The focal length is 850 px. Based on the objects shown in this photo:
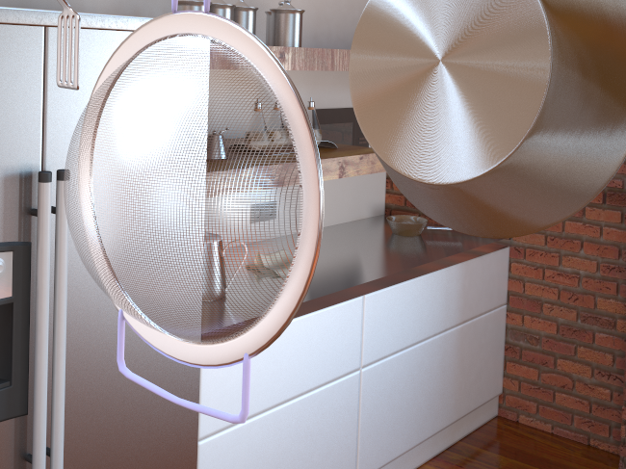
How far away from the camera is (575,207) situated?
47 cm

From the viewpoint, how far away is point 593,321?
3.86 m

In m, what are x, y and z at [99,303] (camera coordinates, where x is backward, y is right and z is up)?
(-2.21, -0.54, -0.17)

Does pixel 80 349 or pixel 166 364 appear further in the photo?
pixel 166 364

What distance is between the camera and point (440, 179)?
1.46 ft

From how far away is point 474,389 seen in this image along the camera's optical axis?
13.0 feet

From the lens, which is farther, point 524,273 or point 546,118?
point 524,273

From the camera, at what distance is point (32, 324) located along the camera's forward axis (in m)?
2.07

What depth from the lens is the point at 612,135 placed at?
17.2 inches

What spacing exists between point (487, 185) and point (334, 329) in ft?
8.66

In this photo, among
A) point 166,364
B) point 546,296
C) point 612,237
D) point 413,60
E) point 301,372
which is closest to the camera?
point 413,60

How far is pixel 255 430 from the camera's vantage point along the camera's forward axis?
280cm

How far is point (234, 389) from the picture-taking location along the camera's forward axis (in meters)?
2.69

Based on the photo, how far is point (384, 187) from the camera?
4.45m

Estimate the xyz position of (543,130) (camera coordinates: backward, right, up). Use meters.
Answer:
(-0.41, 0.11, 0.05)

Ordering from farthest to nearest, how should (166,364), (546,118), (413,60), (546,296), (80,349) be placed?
(546,296)
(166,364)
(80,349)
(413,60)
(546,118)

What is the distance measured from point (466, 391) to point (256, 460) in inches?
54.3

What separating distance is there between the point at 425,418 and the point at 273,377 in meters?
1.05

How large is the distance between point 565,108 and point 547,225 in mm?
89

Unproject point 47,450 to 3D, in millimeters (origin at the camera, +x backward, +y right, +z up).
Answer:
(-2160, -644, -515)

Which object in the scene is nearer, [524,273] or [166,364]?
[166,364]

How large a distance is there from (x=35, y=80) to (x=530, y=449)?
2.84m

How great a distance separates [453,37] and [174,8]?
0.28 metres
